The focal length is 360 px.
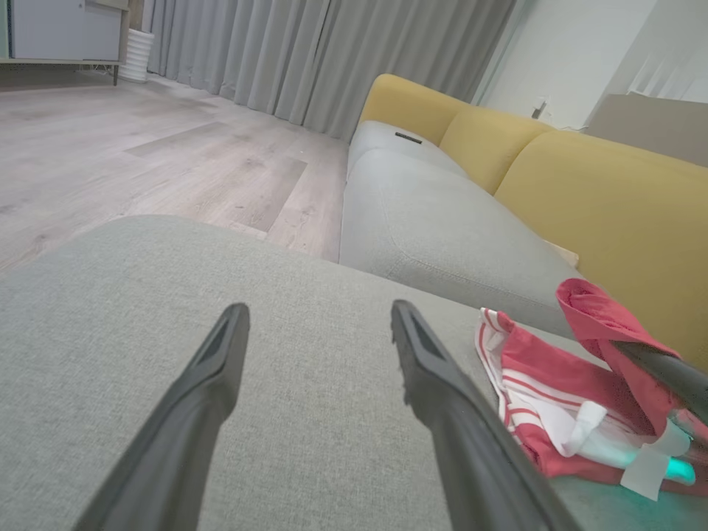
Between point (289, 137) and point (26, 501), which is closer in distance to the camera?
point (26, 501)

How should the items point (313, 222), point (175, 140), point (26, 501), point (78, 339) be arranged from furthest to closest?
point (175, 140), point (313, 222), point (78, 339), point (26, 501)

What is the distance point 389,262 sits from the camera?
690 mm

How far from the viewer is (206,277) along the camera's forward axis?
0.324 meters

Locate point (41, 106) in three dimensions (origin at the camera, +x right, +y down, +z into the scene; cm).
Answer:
(-149.0, -76.9, 157.3)

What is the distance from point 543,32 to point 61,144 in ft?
9.512

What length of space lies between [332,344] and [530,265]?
2.048ft

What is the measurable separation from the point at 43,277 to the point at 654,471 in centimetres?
48.4

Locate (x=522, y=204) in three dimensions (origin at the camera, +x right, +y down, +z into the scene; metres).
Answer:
(0.635, -0.230, 1.442)

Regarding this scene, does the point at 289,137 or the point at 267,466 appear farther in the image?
the point at 289,137

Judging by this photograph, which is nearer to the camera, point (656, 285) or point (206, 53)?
point (656, 285)

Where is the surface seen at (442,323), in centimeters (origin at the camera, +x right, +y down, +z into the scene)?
(9.6, 6.3, 40.2)

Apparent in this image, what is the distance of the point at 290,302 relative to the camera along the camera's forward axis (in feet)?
1.094

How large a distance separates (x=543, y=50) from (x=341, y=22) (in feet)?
5.711

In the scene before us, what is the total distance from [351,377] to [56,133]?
69.40 inches

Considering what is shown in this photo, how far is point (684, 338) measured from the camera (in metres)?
0.725

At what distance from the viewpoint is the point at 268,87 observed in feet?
11.335

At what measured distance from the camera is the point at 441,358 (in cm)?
8.2

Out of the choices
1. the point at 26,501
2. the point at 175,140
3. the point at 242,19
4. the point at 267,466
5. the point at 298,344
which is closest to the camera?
the point at 26,501

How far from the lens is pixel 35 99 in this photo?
1.640 metres

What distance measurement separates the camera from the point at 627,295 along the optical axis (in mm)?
866

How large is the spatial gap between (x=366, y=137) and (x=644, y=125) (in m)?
1.204

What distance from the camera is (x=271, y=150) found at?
92.14 inches
